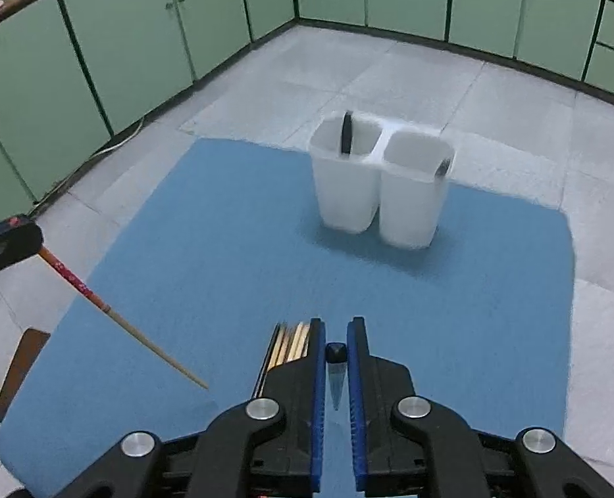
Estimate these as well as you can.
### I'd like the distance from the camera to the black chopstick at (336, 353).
4.8 inches

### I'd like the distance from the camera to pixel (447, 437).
2.6 inches

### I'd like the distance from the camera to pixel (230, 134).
60.5 inches

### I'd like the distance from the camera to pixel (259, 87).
69.3 inches

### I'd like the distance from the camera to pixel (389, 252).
18.4 inches

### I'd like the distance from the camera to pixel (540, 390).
13.4 inches

